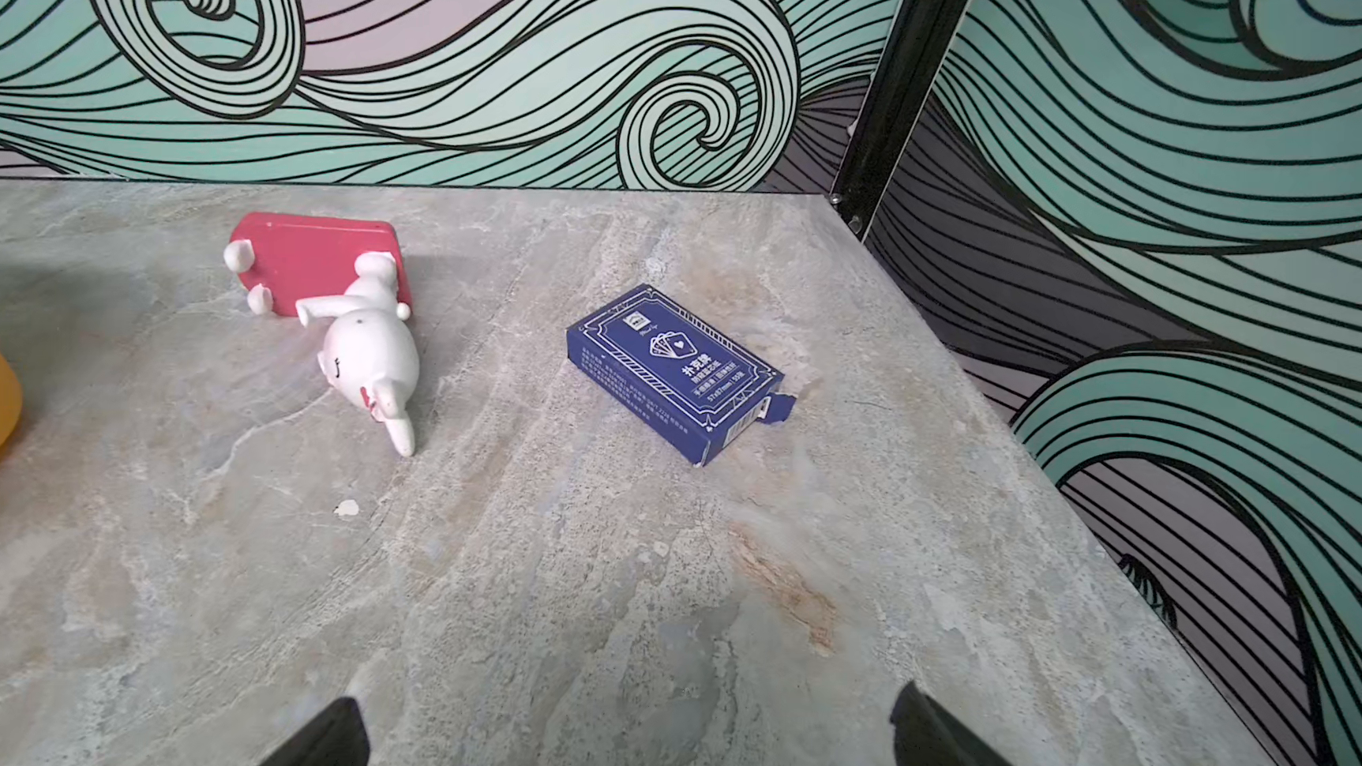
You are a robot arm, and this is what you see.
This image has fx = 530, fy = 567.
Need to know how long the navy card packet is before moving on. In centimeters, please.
Around 9.4cm
